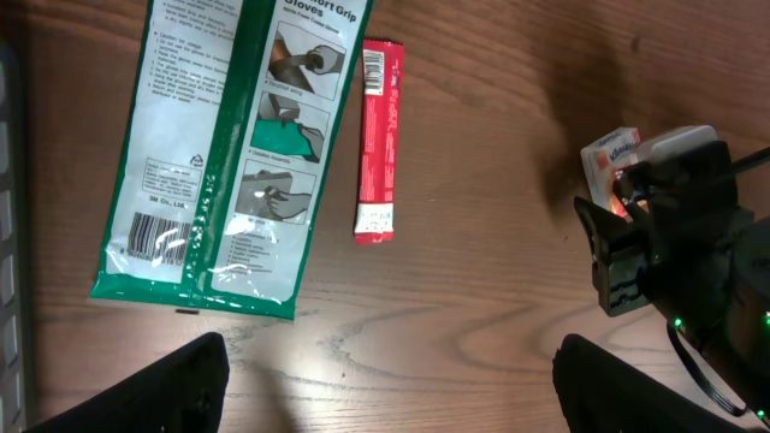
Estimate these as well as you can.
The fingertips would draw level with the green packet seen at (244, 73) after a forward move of 20.4 centimetres.
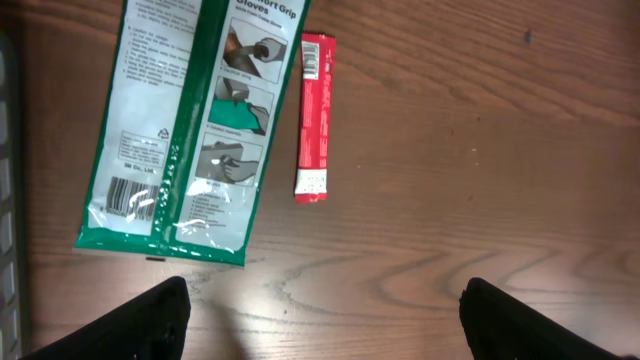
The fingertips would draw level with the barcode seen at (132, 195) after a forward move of 16.1 centimetres.
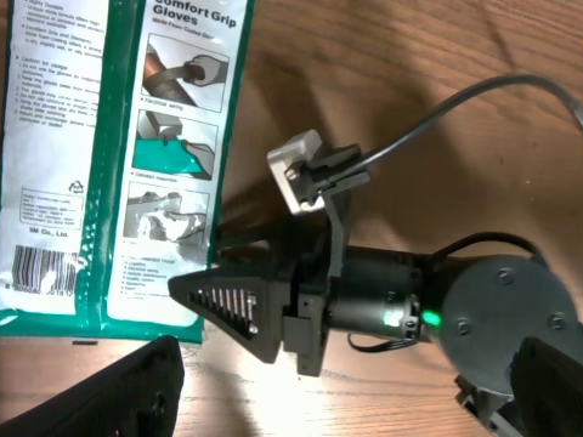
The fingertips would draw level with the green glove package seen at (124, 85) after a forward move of 19.6 centimetres.
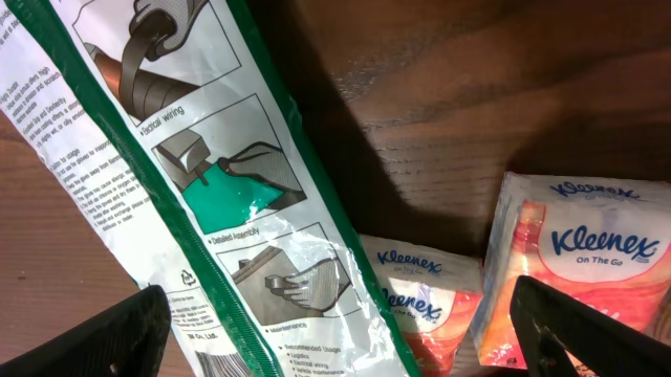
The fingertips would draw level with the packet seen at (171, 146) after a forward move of 4.4 centimetres.
